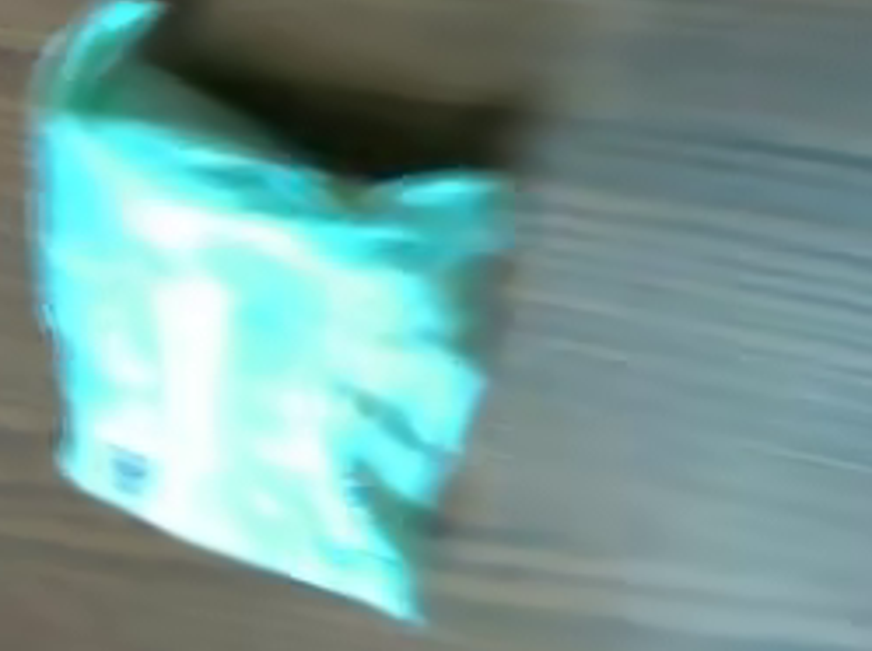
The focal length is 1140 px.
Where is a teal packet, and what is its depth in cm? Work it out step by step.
Location: (260, 285)
Edge pixels: (36, 221), (481, 382)
Size in the image = sqrt((481 - 36)**2 + (382 - 221)**2) = 473 px
True size ~ 7.9 cm
Depth = focal length * true size / size in the image = 1140 * 7.9 / 473 = 19.0 cm
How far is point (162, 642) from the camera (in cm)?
30.0
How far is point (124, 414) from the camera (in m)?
0.21
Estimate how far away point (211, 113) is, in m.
0.17
